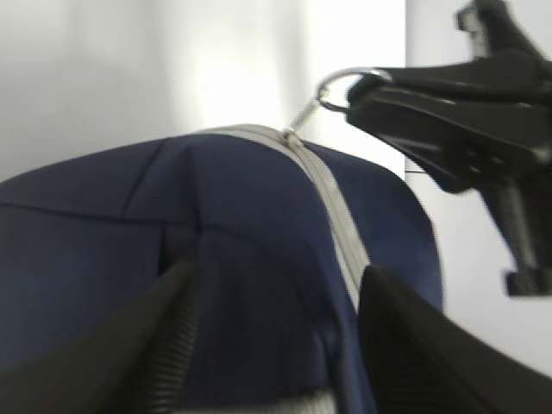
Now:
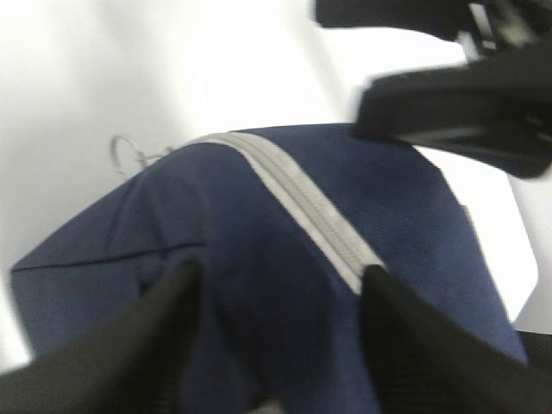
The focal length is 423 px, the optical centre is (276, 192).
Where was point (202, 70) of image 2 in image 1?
[186, 30]
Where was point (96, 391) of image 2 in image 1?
on the gripper
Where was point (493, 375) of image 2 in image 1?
on the gripper
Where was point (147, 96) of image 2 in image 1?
[127, 34]
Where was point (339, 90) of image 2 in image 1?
[297, 98]
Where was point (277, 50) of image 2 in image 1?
[257, 39]
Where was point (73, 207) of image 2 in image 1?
[19, 121]
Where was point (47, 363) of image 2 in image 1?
on the gripper
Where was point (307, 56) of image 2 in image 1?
[280, 56]
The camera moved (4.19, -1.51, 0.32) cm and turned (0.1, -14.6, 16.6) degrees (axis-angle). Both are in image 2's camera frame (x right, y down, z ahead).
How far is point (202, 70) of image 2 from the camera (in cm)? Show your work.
Match in image 1: (186, 30)
Lens distortion: small
Corrected for the turn = (186, 30) rotated by (-0.1, 14.6, -16.6) degrees = (253, 52)
Disparity in x = 253 - 202 = 51 px
Pixels from centre = 253 - 276 = -23 px
Depth = (focal length * move right - pixels from centre * move ahead) / disparity = (423 * 4.19 - (-23) * 0.32) / 51 = (1772.37 - (-7.36)) / 51 = 1779.73 / 51 = 34.9 cm
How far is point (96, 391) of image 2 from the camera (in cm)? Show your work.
Match in image 1: it moves with the camera, so can't triangulate
Depth by eye ~ 5.8 cm
